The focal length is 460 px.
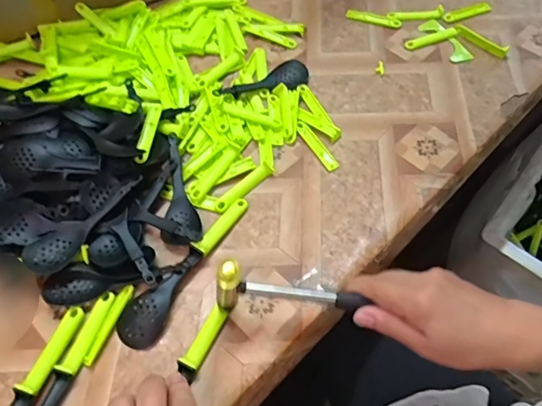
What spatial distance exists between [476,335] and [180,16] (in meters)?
0.537

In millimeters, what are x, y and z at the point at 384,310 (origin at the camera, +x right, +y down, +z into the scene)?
(92, 87, 369)

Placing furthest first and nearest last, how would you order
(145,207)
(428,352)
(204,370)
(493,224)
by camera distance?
(493,224), (145,207), (204,370), (428,352)

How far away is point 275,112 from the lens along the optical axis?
1.748 feet

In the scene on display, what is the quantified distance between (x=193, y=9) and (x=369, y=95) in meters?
0.273

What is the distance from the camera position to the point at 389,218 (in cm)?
47.6

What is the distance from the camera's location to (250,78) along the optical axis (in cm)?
56.5

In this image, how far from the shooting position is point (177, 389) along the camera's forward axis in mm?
361

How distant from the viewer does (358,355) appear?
540mm

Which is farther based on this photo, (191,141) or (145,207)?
(191,141)

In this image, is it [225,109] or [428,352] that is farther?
[225,109]

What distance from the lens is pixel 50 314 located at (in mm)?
413

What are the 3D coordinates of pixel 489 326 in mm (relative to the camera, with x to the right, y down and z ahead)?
(164, 93, 344)

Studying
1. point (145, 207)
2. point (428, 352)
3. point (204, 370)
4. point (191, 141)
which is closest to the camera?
point (428, 352)

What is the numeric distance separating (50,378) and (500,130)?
541 millimetres

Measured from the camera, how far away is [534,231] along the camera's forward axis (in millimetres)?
971

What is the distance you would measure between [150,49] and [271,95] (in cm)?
16.0

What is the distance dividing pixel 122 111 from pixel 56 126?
69 millimetres

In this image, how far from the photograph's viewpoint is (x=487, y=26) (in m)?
0.651

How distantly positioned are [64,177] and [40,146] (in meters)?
0.044

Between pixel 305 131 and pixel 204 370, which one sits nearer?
pixel 204 370

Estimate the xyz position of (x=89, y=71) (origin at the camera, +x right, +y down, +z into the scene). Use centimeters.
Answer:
(-21.2, -15.5, 53.6)

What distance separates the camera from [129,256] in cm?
42.5
